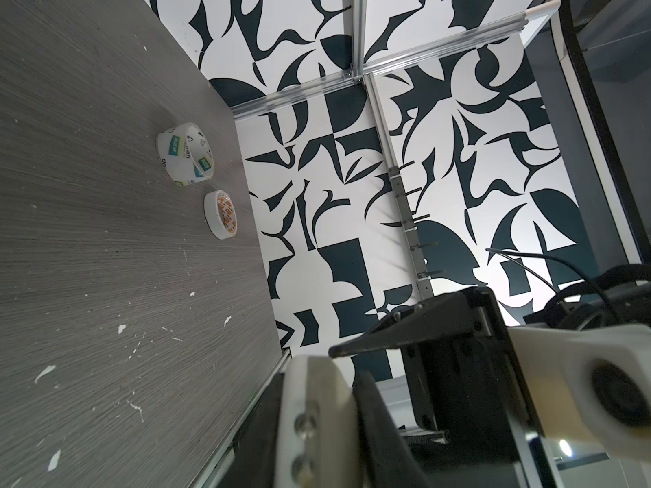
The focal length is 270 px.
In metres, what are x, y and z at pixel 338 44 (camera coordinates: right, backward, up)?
(0.036, -0.736, 0.517)

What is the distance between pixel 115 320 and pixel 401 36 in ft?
2.978

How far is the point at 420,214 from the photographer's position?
2.716ft

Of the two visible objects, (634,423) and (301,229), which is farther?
(301,229)

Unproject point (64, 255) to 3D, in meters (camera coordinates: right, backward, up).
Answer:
(-0.236, -0.241, -0.009)

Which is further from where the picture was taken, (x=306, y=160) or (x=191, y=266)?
(x=306, y=160)

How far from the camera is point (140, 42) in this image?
42.4 centimetres

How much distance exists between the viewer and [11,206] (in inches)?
8.20

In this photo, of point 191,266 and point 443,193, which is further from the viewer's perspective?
point 443,193

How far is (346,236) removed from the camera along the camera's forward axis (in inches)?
33.33

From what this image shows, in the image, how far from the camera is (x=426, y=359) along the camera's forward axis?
7.36 inches

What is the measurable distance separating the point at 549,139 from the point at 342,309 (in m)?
0.771

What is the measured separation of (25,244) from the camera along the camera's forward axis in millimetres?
212

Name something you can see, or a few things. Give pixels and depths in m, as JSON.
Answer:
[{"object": "tape rolls", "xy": [186, 159], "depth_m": 0.412}]

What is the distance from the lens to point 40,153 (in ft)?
0.775

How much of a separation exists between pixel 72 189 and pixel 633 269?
18.05 inches

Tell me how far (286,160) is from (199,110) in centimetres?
32.3

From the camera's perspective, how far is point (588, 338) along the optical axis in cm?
10.4
